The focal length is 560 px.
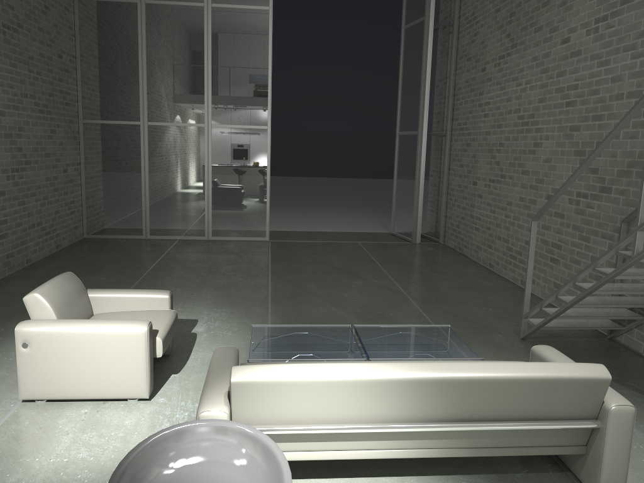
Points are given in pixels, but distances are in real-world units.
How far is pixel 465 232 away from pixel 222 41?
5203 millimetres

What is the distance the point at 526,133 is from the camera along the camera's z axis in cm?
712

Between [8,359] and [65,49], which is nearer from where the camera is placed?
[8,359]

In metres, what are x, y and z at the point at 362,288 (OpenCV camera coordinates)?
(0.50, 0.58, 6.89)

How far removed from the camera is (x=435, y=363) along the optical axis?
263 cm

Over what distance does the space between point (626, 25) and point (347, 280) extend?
4119mm

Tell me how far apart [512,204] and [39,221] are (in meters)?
6.59

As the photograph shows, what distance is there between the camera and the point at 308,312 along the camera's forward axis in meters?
5.83

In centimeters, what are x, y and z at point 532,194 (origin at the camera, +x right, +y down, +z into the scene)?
(262, -59, 695)

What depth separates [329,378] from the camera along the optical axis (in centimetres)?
251

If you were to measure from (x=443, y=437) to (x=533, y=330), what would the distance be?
2554mm

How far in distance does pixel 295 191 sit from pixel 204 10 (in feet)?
39.9

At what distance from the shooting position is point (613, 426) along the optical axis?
2678 millimetres

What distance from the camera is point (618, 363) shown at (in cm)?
465

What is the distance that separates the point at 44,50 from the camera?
798 centimetres

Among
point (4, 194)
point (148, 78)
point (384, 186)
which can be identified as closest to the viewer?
point (4, 194)

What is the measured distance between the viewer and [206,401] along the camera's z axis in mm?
2558

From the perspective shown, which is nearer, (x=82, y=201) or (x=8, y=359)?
(x=8, y=359)

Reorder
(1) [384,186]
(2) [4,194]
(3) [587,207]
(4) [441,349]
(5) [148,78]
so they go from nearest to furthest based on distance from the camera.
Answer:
(4) [441,349] → (3) [587,207] → (2) [4,194] → (5) [148,78] → (1) [384,186]

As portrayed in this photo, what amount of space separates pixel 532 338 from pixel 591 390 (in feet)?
8.67

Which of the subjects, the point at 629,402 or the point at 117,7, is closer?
the point at 629,402

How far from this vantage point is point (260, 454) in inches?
60.0

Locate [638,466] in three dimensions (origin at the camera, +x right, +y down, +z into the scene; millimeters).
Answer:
(1767, 1257, 3119)
